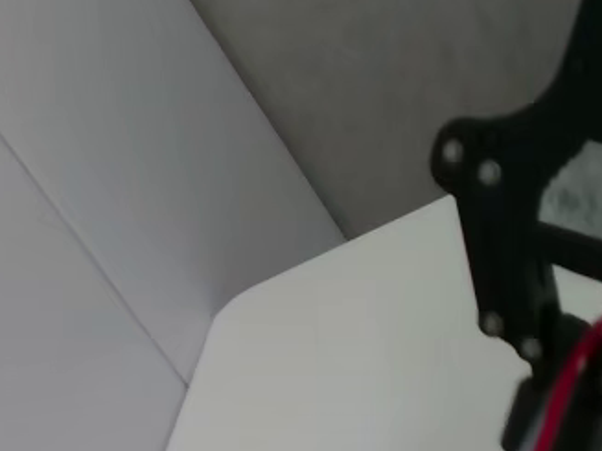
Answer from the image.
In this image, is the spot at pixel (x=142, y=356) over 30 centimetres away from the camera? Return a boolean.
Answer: true
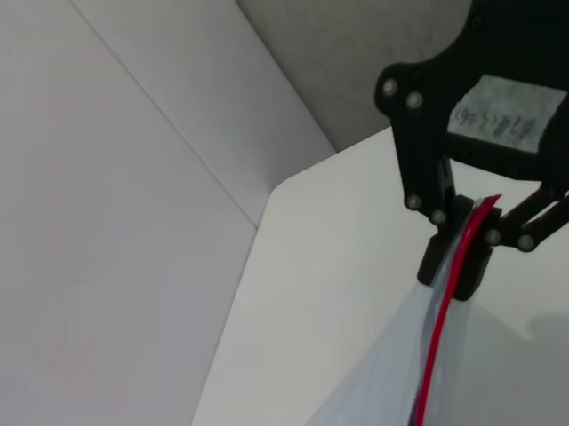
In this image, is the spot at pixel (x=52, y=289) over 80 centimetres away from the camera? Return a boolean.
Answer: false
